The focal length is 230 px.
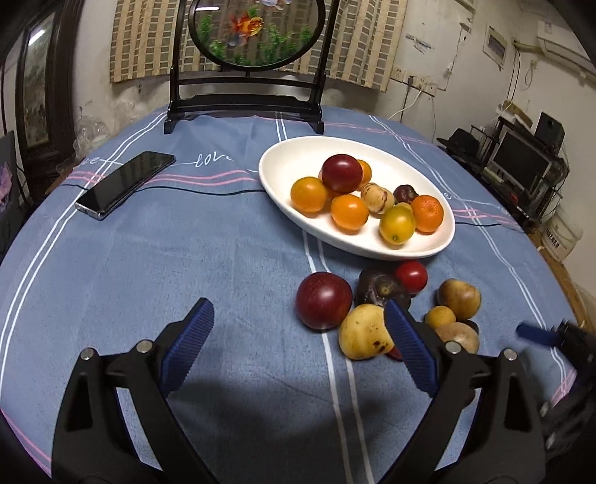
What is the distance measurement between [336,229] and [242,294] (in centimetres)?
11.6

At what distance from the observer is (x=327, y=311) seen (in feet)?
0.453

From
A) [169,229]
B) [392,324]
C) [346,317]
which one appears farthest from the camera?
[169,229]

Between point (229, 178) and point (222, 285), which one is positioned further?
point (229, 178)

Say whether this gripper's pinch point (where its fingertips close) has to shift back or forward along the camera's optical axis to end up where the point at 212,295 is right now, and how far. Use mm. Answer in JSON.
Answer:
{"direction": "forward", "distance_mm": 29}

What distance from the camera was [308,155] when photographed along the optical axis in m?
0.330

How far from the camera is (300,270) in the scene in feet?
0.622

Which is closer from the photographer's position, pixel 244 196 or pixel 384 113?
pixel 244 196

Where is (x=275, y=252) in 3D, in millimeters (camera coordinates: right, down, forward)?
(-19, 14, 201)

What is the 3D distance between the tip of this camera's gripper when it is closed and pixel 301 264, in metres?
0.065

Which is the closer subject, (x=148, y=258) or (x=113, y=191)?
(x=148, y=258)

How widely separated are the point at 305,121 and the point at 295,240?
1.424 feet

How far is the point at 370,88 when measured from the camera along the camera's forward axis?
1010 mm

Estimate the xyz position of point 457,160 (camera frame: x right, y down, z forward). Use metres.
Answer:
(0.990, -0.471, 1.113)

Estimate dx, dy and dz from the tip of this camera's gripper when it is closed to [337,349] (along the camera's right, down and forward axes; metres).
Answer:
(0.028, 0.044, 0.014)

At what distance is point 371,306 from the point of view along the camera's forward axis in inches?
5.47

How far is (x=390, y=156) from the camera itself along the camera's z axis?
345mm

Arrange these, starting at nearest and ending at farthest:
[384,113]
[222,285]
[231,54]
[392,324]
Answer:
[392,324], [222,285], [231,54], [384,113]

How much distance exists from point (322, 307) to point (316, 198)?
4.52 inches

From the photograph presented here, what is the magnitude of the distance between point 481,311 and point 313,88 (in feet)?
1.800

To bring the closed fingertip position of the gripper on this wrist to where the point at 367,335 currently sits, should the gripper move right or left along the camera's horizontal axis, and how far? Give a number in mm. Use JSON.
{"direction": "right", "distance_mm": 42}

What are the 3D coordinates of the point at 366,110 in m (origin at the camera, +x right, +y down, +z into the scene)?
(0.379, -0.693, 1.089)

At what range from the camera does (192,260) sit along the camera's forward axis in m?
0.178

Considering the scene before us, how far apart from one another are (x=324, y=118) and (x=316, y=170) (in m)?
0.333

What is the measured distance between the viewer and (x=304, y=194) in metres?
0.218

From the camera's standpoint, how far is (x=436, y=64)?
2.864 feet

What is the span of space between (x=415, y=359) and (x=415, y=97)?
1.441 m
